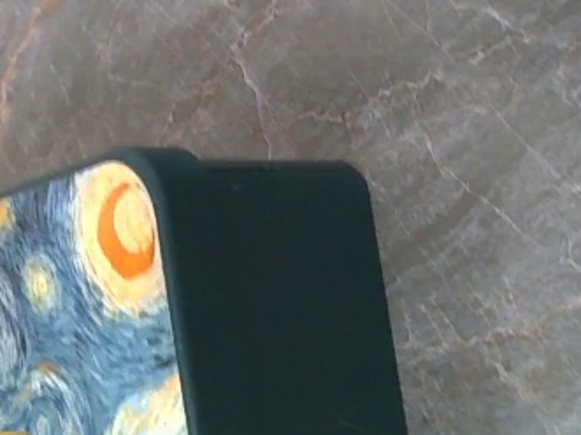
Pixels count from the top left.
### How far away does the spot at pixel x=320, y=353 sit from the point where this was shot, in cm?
16.5 cm.

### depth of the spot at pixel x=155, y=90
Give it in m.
0.253 m.

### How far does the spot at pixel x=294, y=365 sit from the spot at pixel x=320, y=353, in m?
0.010 m.

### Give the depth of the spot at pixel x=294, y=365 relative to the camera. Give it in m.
0.158 m.

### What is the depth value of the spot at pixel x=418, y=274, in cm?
18.5 cm.

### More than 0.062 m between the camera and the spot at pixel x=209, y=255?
Yes.

